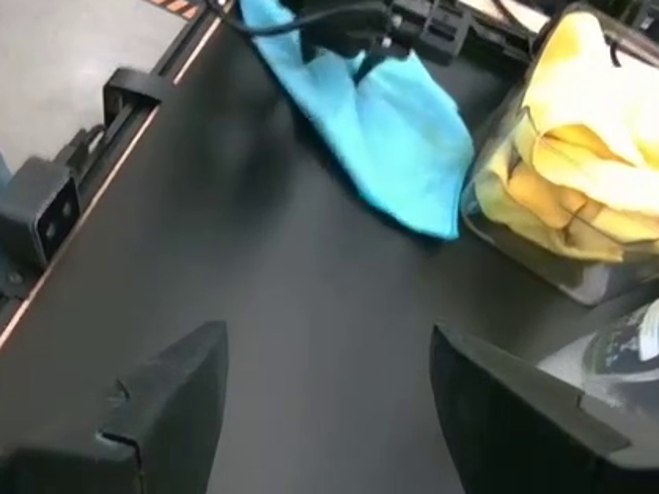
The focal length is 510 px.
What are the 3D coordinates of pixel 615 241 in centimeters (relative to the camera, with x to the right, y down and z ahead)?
(20.3, -0.4, 38.1)

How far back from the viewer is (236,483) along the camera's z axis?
0.263 metres

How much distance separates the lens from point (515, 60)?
59.5cm

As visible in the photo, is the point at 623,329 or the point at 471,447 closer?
the point at 471,447

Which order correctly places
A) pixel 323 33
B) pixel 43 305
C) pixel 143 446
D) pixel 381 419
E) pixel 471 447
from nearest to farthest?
pixel 143 446
pixel 471 447
pixel 43 305
pixel 381 419
pixel 323 33

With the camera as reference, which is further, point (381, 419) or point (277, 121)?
point (277, 121)

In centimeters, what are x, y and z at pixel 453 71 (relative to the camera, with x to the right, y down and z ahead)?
(13.2, -18.8, 56.3)

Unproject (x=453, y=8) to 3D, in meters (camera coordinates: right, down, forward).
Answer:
(0.097, -0.189, 0.416)

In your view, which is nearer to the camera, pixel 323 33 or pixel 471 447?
pixel 471 447

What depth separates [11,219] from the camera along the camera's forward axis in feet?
0.812

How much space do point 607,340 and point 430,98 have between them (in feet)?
0.912

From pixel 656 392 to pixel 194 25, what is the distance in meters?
0.438

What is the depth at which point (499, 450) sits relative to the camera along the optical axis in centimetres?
8.1

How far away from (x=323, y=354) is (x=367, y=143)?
193 mm

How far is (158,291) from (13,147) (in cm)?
115.9

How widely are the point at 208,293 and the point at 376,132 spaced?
215mm

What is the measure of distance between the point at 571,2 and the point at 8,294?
0.597 m

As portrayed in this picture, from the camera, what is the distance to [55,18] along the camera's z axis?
1.487 meters

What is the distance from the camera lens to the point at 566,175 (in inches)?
14.54

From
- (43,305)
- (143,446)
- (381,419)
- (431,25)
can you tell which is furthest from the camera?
(431,25)

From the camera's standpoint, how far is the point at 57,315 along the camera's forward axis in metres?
0.273

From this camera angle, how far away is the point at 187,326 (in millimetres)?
300

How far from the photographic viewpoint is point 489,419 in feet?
0.274
